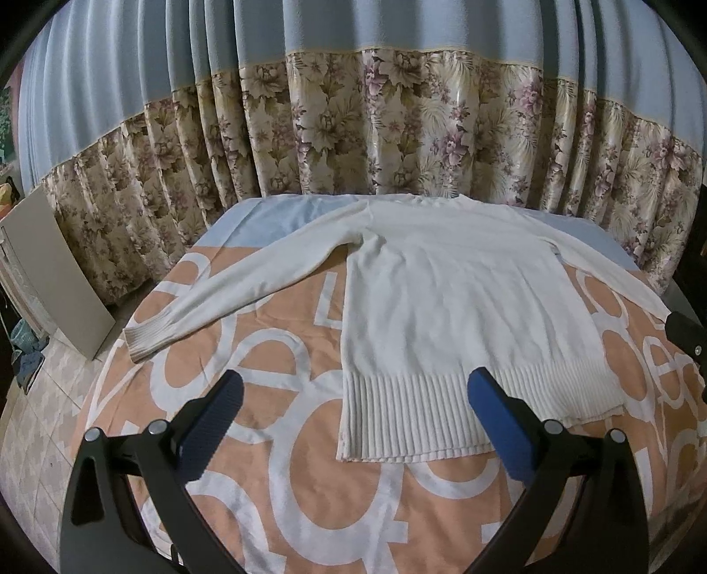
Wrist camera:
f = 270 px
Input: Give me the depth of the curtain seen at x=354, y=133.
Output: 756 mm
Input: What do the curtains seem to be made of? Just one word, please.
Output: Fabric
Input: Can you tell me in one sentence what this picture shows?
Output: A long-sleeved top is spread out on a bed with a lettered cover, in front of long curtains, with two dark gripper fingers in the foreground.
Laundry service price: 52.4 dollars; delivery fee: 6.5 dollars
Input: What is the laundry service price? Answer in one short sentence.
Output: The laundry service price is 52.4 dollars.
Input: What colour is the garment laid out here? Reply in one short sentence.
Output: The garment is white.
